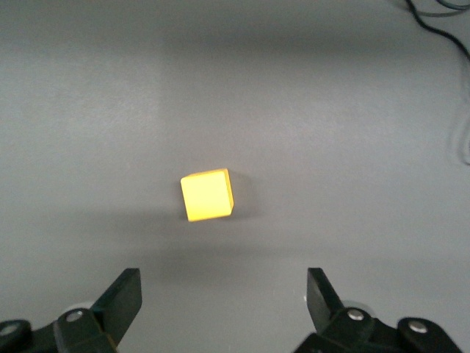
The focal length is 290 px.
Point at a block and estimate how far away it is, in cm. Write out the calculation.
Position in the image: (208, 196)
Edges: (203, 172), (211, 218)
Size in pixels = √((211 - 203)² + (218 - 172)²) = 47 px
Actual size ≈ 5.2 cm
Distance from the camera = focal length · actual size / size in pixels = 290 · 5.2 / 47 = 32.1 cm
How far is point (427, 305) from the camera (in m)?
0.376
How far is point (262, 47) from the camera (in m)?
0.352
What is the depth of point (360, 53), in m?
0.349
